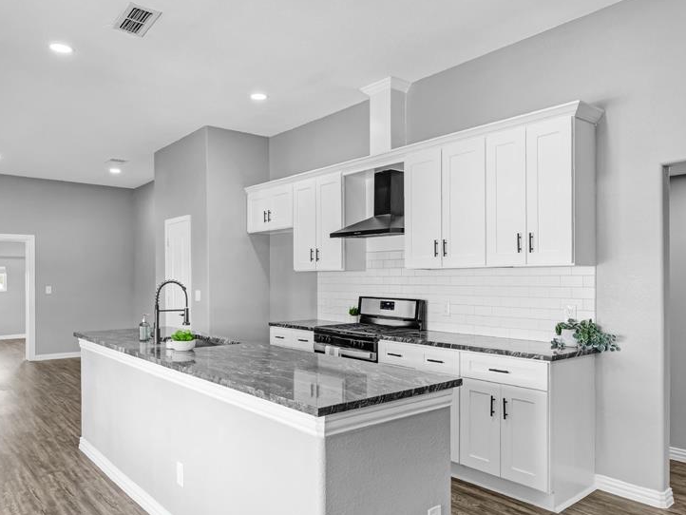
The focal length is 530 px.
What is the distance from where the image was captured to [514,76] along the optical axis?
12.9 feet

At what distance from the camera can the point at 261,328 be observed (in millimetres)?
5982

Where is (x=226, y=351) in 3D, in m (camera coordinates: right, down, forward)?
(-0.67, 0.54, 2.99)

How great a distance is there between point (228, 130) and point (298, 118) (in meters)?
0.88

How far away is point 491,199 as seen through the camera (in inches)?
143

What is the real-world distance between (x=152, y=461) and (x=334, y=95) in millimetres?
3490

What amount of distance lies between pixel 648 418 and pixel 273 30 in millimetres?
3454

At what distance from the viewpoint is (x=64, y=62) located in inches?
162

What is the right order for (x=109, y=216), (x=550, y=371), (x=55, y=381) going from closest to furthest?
(x=550, y=371) < (x=55, y=381) < (x=109, y=216)

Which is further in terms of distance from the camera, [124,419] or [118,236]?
[118,236]

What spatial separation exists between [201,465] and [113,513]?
942 millimetres

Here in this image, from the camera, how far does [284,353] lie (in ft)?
9.43

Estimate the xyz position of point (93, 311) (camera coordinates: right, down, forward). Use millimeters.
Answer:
(-4401, 951, 9129)

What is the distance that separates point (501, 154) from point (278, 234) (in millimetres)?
3103

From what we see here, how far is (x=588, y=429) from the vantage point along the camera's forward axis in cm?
334

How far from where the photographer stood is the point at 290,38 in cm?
383

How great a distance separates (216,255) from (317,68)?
2311mm

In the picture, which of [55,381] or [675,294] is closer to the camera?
[675,294]

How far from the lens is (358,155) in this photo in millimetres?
5170

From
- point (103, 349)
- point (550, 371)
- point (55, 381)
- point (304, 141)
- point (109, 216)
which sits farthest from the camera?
point (109, 216)

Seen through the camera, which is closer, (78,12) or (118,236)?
(78,12)

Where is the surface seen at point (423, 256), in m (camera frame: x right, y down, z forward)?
(0.61, -0.01, 4.07)

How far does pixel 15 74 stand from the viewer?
4341 mm
